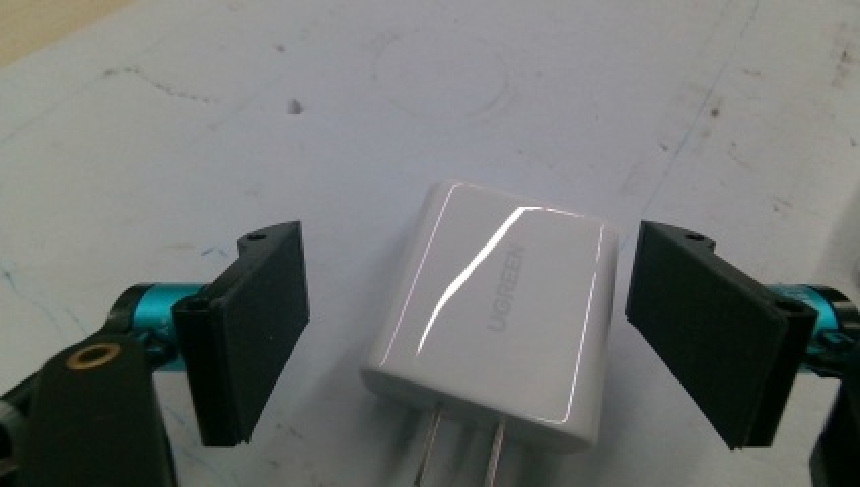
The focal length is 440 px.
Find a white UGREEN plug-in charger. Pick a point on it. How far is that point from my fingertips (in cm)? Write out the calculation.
Where the fingertips would meet: pixel (470, 268), depth: about 11.2 cm
White UGREEN plug-in charger: pixel (487, 352), depth: about 8.8 cm
Forward = object depth - fingertip depth = 8.8 - 11.2 = -2.4 cm
Right of the fingertips: about 0.1 cm
Down from the fingertips: about 1.5 cm
Straight-line distance = sqrt(forward^2 + right^2 + down^2) = sqrt((-2.4)^2 + 0.1^2 + 1.5^2) = 2.8 cm
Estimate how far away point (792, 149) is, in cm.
15.0
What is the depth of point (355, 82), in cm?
15.7
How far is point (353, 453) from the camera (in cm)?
9.7
